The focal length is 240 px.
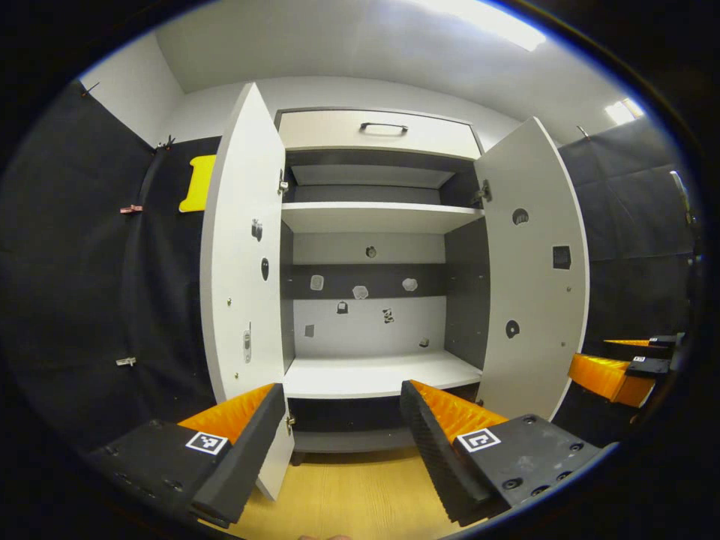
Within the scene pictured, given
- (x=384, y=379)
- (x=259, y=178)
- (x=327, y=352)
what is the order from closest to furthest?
(x=259, y=178) < (x=384, y=379) < (x=327, y=352)

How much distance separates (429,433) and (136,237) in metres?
1.090

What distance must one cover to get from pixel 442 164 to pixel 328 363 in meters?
0.725

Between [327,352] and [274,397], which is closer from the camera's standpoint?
[274,397]

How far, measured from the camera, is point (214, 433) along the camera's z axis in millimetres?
69

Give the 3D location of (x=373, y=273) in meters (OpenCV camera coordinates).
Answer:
(0.046, 0.013, 0.787)

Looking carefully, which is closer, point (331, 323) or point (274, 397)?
point (274, 397)

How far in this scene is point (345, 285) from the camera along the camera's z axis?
2.545ft

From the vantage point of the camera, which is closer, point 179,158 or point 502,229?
point 502,229

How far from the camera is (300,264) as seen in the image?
2.505ft

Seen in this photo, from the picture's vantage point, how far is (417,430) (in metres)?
0.096

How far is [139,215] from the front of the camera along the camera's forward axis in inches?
25.51

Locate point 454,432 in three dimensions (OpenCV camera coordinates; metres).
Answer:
(0.044, 0.080, 0.076)

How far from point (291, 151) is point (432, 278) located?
62.4cm

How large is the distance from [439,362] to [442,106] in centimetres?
142.5

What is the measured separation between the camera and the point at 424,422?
0.092 metres

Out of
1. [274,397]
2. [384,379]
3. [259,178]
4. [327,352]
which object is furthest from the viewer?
[327,352]

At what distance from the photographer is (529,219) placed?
0.371 m

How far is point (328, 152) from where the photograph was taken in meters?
0.504

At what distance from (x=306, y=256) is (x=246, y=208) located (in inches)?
18.56

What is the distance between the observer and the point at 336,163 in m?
0.569

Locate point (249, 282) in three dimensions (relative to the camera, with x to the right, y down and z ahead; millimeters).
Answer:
(-158, 20, 318)

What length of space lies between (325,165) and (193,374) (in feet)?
3.046
